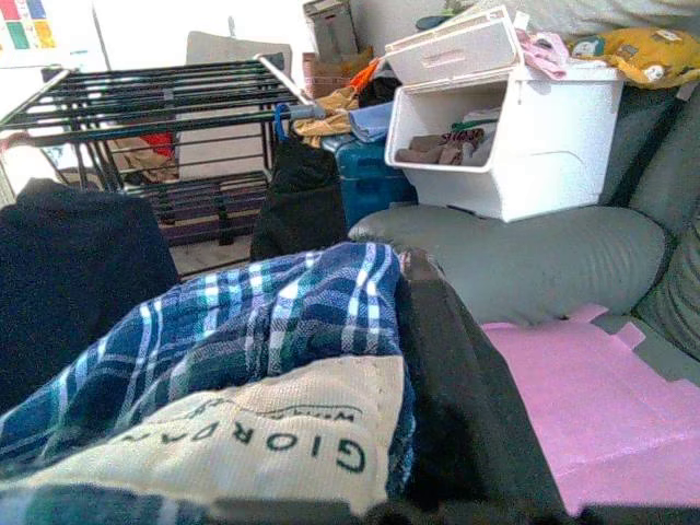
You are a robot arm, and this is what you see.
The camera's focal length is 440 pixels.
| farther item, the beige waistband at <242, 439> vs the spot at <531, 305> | spot at <531, 305> |
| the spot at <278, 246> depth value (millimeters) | 732 |
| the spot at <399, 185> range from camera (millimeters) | 1116 |
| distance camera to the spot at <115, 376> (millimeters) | 96 |
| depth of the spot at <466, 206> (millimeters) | 960 |
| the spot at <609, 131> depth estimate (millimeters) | 962 |
